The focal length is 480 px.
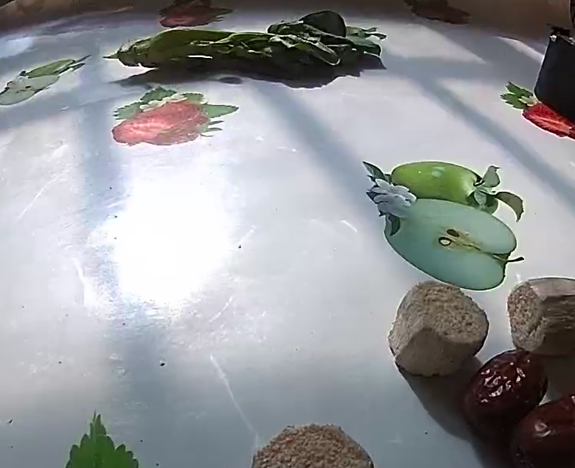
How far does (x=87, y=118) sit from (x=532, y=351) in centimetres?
28.5

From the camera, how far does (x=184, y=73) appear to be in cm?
34.2

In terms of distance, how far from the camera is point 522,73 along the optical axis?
37.1 cm

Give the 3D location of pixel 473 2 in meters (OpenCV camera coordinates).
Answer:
(0.208, -0.295, 0.508)

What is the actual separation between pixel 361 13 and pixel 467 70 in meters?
0.167

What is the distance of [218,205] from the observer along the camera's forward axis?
21.1 cm

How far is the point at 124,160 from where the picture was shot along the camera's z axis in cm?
24.6

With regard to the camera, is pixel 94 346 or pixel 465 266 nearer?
pixel 94 346

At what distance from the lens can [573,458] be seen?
0.336 feet

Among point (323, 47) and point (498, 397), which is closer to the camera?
point (498, 397)

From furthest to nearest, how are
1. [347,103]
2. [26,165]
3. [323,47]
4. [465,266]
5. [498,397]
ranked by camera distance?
[323,47] → [347,103] → [26,165] → [465,266] → [498,397]

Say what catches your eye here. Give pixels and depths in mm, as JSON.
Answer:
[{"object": "black cup", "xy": [573, 77], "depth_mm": 294}]

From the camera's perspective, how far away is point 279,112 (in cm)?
28.2

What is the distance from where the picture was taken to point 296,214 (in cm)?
20.5

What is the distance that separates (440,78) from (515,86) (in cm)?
6.6

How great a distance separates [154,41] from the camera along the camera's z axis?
33.1cm

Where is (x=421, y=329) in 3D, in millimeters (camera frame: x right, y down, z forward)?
(39, 27, 133)

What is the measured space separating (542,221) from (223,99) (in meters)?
0.200
